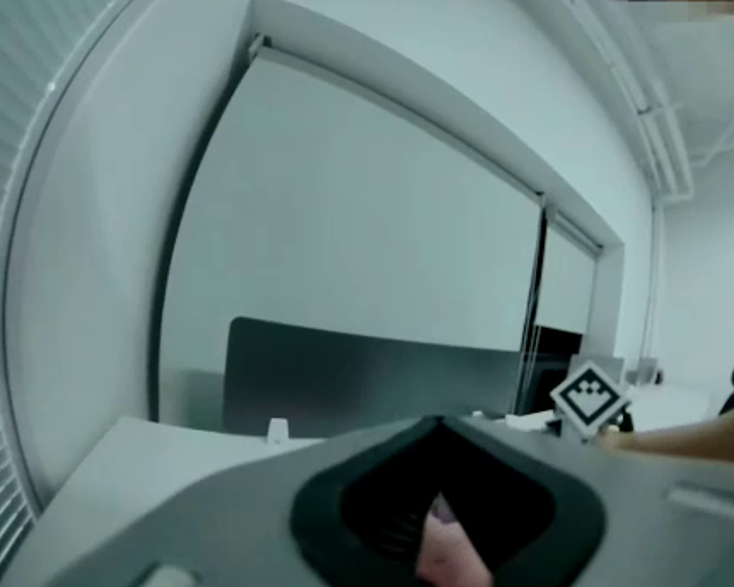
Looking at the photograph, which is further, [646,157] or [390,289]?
[646,157]

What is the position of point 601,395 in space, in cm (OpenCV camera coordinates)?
(25.0, 11.6, 19.7)

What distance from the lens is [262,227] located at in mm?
689

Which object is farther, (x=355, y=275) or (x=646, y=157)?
(x=646, y=157)

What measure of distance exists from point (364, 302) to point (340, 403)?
32.3 centimetres

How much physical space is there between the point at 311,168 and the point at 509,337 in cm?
103.4

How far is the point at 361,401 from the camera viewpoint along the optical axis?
583mm

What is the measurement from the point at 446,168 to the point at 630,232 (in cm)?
174.1

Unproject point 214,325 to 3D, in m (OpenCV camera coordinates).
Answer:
(-0.405, 0.081, 0.659)

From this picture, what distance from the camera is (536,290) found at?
3.810 feet

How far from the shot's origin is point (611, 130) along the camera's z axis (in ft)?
3.957

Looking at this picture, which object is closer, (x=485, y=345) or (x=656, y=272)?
(x=485, y=345)

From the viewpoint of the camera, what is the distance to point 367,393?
588 mm

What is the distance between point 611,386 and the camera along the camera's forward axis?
0.192m

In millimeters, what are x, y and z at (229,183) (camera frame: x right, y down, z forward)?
(-378, -290, 653)

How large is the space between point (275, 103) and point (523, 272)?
117.4cm

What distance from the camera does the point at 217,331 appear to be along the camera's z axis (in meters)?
0.662

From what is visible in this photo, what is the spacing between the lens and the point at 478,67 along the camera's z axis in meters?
0.733

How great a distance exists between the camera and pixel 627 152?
132.9 cm

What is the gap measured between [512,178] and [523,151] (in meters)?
0.165

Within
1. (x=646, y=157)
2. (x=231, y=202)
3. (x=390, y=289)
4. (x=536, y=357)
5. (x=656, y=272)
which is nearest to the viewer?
(x=231, y=202)

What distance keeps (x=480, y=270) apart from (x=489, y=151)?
530mm

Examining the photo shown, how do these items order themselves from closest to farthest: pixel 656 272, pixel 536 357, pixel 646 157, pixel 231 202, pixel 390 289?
pixel 231 202 → pixel 390 289 → pixel 536 357 → pixel 646 157 → pixel 656 272
